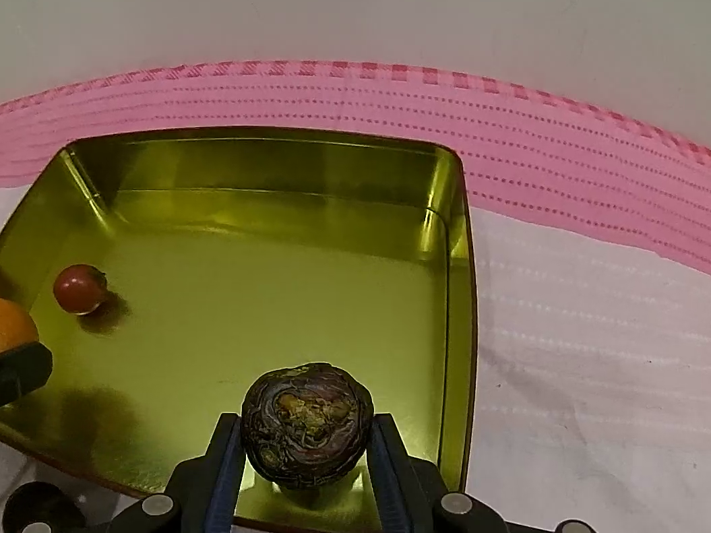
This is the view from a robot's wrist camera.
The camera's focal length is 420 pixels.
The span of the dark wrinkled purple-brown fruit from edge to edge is 3.6 cm.
